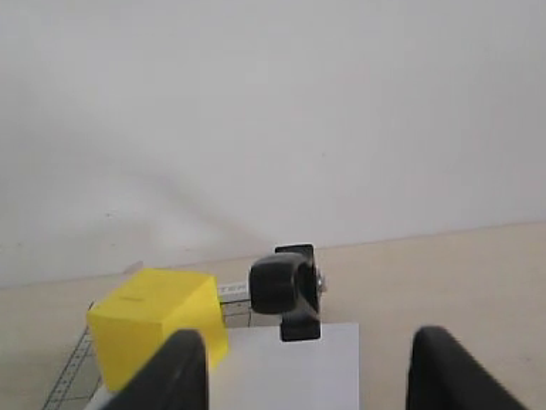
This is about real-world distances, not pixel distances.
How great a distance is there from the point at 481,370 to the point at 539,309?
492 millimetres

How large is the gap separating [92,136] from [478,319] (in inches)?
15.27

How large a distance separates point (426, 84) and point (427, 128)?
4.3cm

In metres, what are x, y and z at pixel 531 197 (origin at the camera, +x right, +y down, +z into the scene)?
(0.254, -0.007, 0.678)

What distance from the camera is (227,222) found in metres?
0.706

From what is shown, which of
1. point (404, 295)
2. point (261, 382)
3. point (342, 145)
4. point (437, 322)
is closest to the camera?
point (261, 382)

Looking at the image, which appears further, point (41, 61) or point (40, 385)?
point (41, 61)

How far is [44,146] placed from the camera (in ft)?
2.229

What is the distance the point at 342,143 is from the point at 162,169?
17.6cm

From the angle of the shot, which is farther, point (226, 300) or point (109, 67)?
point (109, 67)

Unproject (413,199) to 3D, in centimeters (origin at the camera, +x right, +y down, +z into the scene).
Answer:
(13.9, -0.6, 68.4)

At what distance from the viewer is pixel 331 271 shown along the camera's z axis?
67.1cm

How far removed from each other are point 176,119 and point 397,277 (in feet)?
0.831

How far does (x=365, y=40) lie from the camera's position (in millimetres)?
618

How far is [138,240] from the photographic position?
0.720 metres

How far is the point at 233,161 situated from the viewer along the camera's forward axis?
2.218 ft

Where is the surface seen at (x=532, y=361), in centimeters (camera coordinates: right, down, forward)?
(18.5, 11.1, 49.3)

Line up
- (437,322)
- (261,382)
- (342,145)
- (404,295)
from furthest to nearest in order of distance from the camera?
(342,145), (404,295), (437,322), (261,382)

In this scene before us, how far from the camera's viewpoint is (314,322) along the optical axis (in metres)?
0.489

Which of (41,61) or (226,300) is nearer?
(226,300)

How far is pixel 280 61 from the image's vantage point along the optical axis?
63.0 centimetres

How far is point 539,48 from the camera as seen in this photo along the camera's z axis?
613mm

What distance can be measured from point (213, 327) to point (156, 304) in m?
0.048
